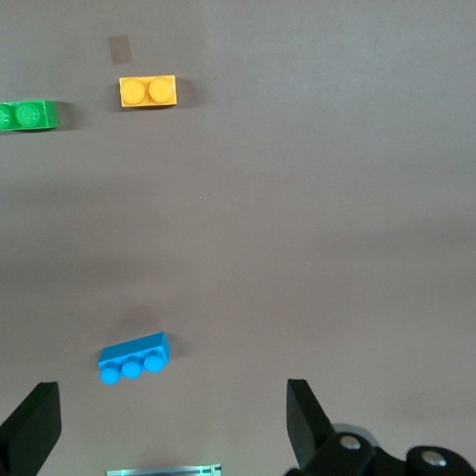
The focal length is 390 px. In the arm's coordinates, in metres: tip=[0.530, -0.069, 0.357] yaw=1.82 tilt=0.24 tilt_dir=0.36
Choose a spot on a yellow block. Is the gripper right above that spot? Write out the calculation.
Yellow block: pixel (140, 91)
Going straight down, the gripper lands at: (183, 202)
Gap right in the picture ≈ -0.042 m
Gap up in the picture ≈ 0.136 m
Picture right, in the arm's axes = (cos(yaw), sin(yaw)) = (cos(1.82), sin(1.82)) = (-0.247, 0.969)
Picture up, in the arm's axes = (-sin(yaw), cos(yaw)) = (-0.969, -0.247)
Move = gap right · picture right + gap up · picture up = -0.042 · (-0.247, 0.969) + 0.136 · (-0.969, -0.247) = (-0.121, -0.074) m
New position = tip + move = (0.530, -0.069) + (-0.121, -0.074) = (0.409, -0.143) m
Length of the move = √((-0.121)² + (-0.074)²) = 0.142 m
Lined up (within 0.02 m)? 0.142 ≥ 0.02, so no
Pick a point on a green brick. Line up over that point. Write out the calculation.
Green brick: pixel (36, 114)
Going straight down, the gripper lands at: (183, 202)
Gap right in the picture ≈ -0.159 m
Gap up in the picture ≈ 0.115 m
Picture right, in the arm's axes = (cos(yaw), sin(yaw)) = (cos(1.82), sin(1.82)) = (-0.247, 0.969)
Picture up, in the arm's axes = (-sin(yaw), cos(yaw)) = (-0.969, -0.247)
Move = gap right · picture right + gap up · picture up = -0.159 · (-0.247, 0.969) + 0.115 · (-0.969, -0.247) = (-0.072, -0.182) m
New position = tip + move = (0.530, -0.069) + (-0.072, -0.182) = (0.458, -0.251) m
Length of the move = √((-0.072)² + (-0.182)²) = 0.196 m
Lined up before moving (within 0.02 m)? 0.196 ≥ 0.02, so no
